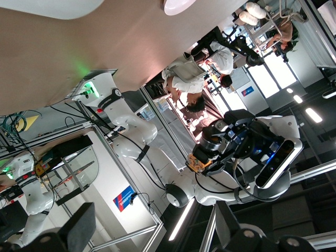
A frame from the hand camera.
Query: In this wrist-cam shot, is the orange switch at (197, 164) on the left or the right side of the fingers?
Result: right
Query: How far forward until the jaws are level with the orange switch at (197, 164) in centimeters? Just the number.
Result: 34.6
